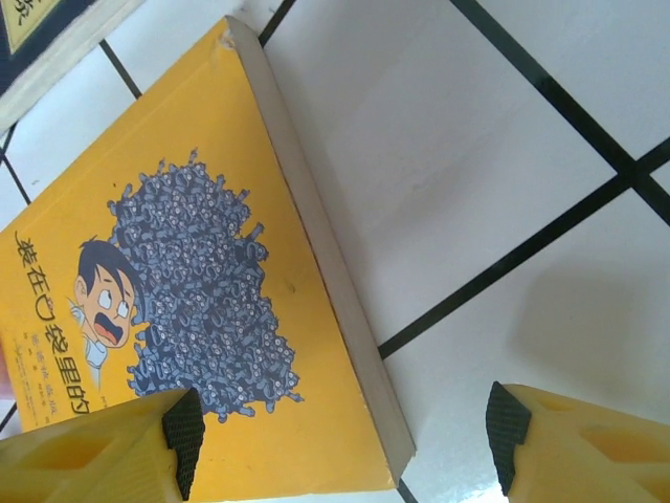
Give an estimate of the distance between the yellow paperback book at x=178, y=283 and the spot at x=350, y=66.

9.0cm

Give an estimate of the distance between the spot at x=432, y=211 and the spot at x=643, y=195.

4.6cm

Give an estimate of the distance between the spot at x=447, y=42 and the spot at x=532, y=392.

8.5cm

Give an estimate of the distance between the spot at x=493, y=158 and the spot at x=461, y=256.

2.6cm

depth of the yellow paperback book at x=178, y=283

14.3cm

Is the camera closer to the spot at x=532, y=392 than to the spot at x=461, y=256? (Y/N)

Y

